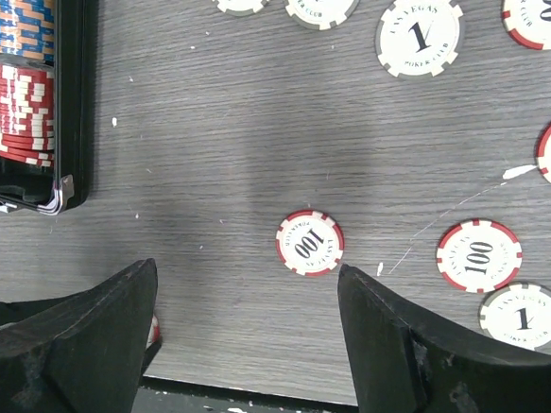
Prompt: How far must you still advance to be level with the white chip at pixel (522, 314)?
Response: I'd say 1.9 centimeters.

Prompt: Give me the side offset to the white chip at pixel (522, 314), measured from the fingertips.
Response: 14.5 centimeters right or so.

